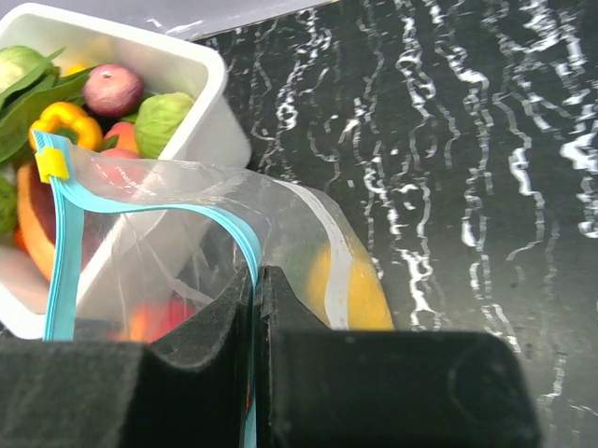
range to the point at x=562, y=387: 33.4 cm.
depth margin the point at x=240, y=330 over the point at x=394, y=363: 7.1 cm.
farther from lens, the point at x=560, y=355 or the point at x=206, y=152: The point at x=206, y=152.
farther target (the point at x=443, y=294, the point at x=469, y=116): The point at x=469, y=116.
